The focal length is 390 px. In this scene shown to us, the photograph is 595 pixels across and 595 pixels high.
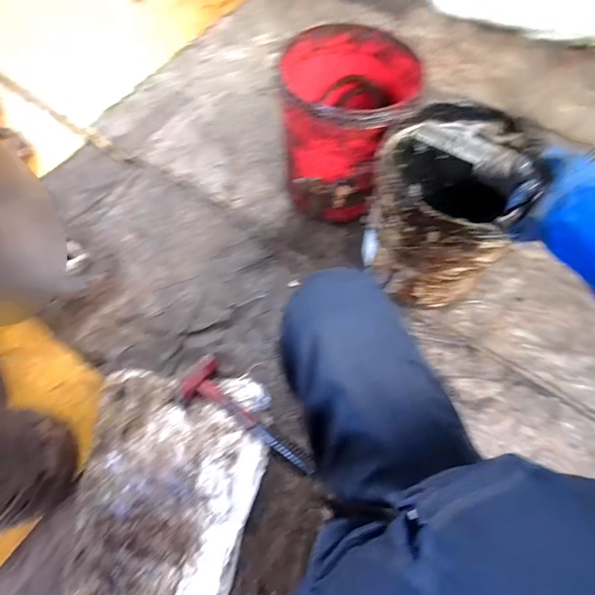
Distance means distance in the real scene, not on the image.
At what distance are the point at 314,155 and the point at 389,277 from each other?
31.5 cm

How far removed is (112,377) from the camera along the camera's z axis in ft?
2.536

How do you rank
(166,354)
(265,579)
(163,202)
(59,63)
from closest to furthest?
(265,579), (166,354), (163,202), (59,63)

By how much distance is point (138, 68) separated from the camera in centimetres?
150.9

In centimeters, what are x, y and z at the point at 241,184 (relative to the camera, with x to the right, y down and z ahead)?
(-15.4, -31.3, 106.8)

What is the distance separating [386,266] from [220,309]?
386 millimetres

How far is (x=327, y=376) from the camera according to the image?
0.372 meters

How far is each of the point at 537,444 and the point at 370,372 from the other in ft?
2.027

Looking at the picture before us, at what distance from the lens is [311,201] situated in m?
0.976

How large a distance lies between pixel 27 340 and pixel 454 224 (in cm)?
89.0

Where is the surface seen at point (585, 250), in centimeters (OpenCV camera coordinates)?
(27.8, -4.6, 37.4)

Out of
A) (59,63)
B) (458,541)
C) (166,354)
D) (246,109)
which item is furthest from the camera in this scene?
(59,63)

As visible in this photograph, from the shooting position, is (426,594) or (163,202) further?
(163,202)

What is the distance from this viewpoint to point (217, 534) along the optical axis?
0.673 meters

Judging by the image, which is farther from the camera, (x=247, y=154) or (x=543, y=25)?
(x=543, y=25)

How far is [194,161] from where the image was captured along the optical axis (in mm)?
1096

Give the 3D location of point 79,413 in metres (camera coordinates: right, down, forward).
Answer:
(-0.439, 0.233, 0.778)

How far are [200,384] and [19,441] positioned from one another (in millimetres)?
314

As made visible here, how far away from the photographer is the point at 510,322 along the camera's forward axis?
0.877 metres

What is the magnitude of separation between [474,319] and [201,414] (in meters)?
0.637

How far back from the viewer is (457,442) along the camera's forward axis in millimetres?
385

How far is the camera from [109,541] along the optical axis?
0.694m

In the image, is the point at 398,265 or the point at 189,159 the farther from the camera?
the point at 189,159
